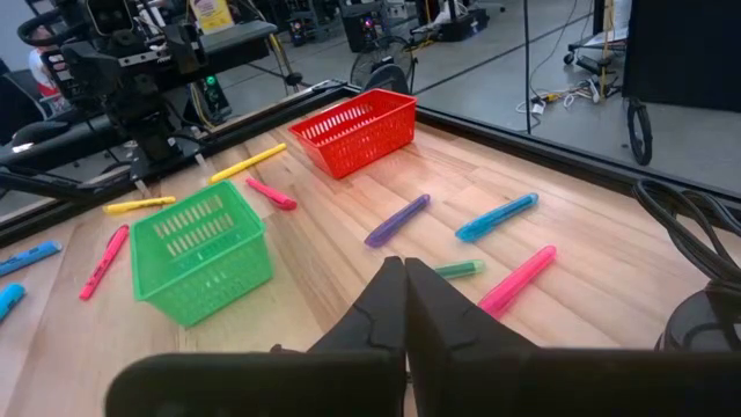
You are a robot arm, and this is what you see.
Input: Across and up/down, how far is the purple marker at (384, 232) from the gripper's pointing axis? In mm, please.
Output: 6 millimetres right, 89 millimetres down
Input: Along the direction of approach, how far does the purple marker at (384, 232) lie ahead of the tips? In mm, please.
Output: Approx. 233 millimetres
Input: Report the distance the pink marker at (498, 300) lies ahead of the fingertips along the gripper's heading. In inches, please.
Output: Approx. 5.0 inches
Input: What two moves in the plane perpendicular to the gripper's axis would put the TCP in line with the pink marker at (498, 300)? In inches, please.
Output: 3.2 inches right, 3.7 inches down
